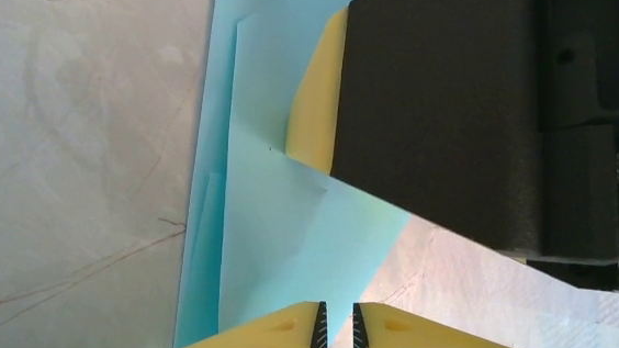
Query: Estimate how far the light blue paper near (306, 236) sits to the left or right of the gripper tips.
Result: 9mm left
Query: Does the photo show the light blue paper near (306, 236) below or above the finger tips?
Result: Above
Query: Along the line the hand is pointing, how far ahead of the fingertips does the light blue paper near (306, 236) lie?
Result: About 36mm
